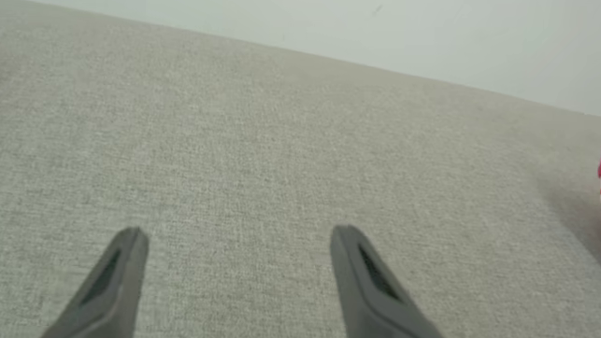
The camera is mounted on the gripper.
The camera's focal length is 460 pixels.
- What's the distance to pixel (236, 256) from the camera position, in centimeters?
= 19.8
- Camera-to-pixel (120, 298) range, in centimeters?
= 7.8
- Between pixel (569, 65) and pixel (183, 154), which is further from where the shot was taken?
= pixel (569, 65)
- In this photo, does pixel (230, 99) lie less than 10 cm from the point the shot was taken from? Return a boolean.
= False
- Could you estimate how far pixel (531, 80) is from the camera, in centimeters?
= 85.8
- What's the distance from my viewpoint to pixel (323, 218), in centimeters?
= 23.4
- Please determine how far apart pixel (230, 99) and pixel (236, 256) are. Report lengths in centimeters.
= 13.3
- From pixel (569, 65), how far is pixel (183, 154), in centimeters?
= 81.5
